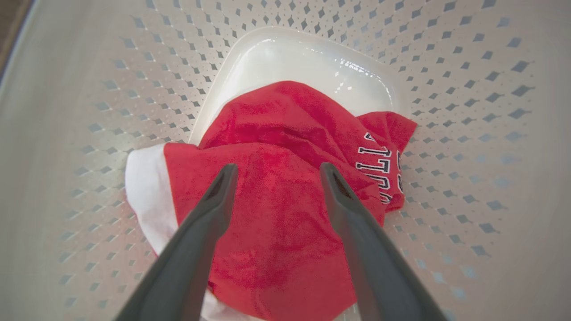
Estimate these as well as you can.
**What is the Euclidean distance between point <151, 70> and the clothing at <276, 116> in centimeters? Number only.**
10.0

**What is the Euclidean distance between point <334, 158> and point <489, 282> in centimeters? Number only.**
11.3

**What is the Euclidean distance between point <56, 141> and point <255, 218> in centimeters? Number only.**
12.5

